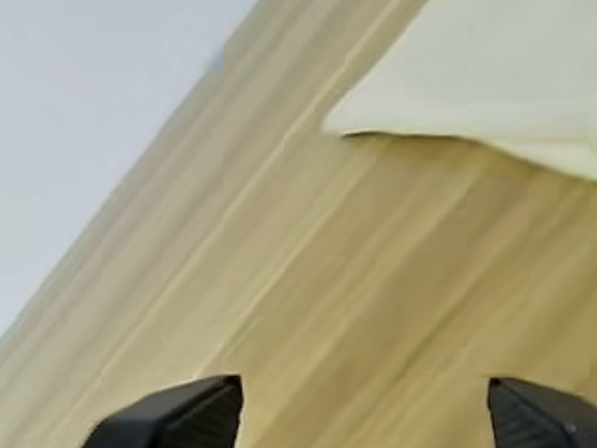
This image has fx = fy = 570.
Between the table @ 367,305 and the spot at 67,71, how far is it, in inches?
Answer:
Approximately 18.8 inches
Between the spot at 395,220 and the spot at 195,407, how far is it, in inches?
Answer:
Approximately 6.1 inches
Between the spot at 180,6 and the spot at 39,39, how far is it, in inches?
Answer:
Approximately 5.0 inches
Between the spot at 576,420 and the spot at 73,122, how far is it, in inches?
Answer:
Approximately 23.6 inches
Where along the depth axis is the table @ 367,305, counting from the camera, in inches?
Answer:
Approximately 7.9 inches
